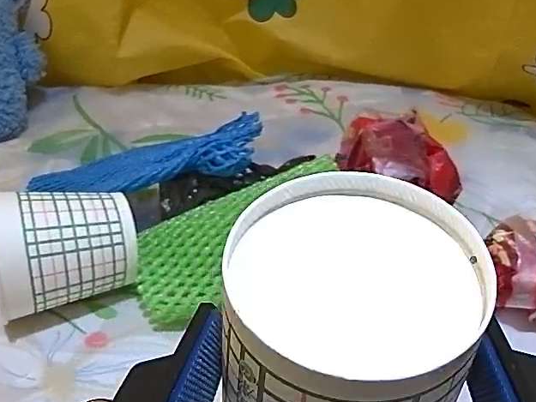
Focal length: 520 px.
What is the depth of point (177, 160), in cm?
28.6
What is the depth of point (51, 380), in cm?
20.3
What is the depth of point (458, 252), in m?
0.100
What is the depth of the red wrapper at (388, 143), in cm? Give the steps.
True span ≈ 7.9 cm
Edge pixels: (347, 130), (454, 164)
Span in the image = sqrt((454 - 347)^2 + (164 - 130)^2) = 112 px
Depth = focal length * true span / span in the image = 520 * 7.9 / 112 = 36.7 cm
